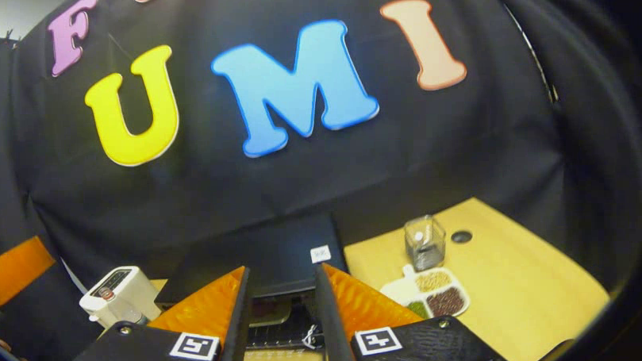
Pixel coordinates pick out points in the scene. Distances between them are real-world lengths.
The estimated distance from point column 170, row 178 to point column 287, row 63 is 44.0 centimetres.
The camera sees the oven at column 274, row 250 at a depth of 44.7 centimetres.
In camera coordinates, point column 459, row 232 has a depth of 59.5 centimetres.
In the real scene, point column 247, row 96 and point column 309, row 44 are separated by 20.7 centimetres, point to point.
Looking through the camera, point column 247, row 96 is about 54.0 centimetres away.
